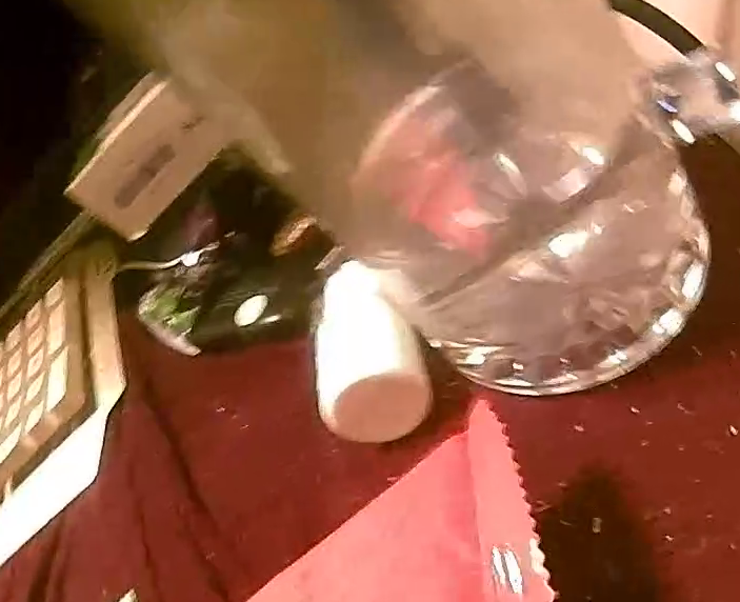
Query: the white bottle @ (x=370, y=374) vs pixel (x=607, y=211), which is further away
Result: white bottle @ (x=370, y=374)
